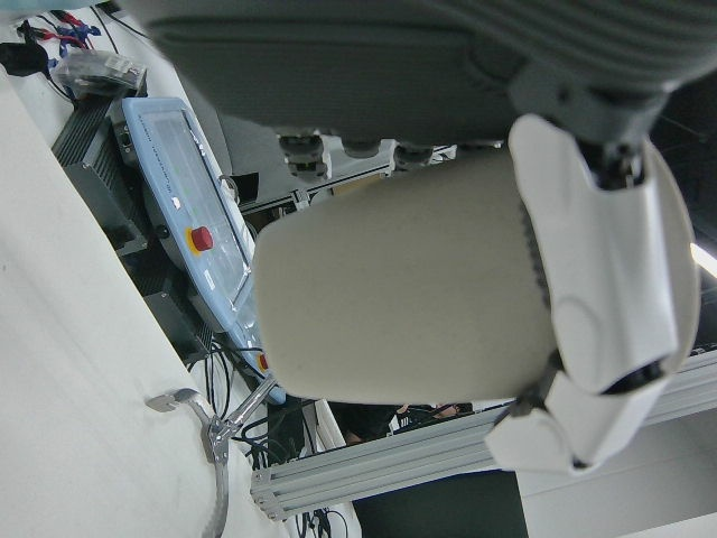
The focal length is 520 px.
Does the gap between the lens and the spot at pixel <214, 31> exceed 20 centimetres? no
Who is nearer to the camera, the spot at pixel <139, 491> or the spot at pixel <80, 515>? spot at pixel <80, 515>
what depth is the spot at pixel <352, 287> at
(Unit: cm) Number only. 11.5
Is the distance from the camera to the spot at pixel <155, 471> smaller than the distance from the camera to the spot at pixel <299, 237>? no
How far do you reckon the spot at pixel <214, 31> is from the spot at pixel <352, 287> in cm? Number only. 5.9
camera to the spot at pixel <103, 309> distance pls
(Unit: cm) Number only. 43.8
